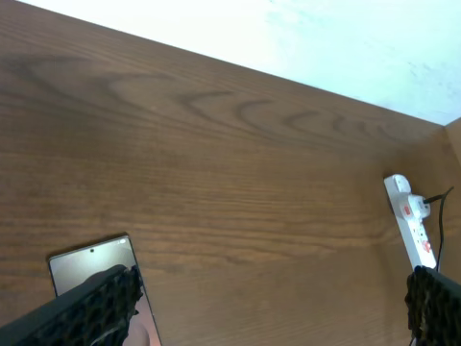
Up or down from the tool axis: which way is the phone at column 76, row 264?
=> down
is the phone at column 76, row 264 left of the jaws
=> yes
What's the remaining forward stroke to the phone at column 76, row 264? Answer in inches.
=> 6.6
